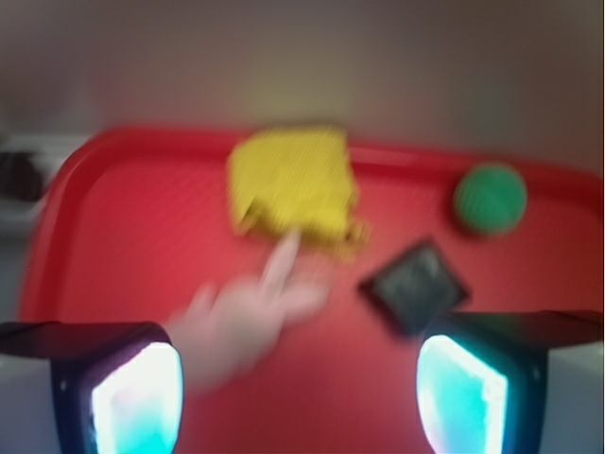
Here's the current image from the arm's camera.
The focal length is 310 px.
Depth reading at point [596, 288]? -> 18.5 centimetres
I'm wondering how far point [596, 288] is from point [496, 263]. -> 7.7 centimetres
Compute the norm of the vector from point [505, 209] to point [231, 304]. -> 15.9 centimetres
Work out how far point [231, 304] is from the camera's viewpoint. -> 14.9 centimetres
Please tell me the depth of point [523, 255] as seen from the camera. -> 18.9 centimetres
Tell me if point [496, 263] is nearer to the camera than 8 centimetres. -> no
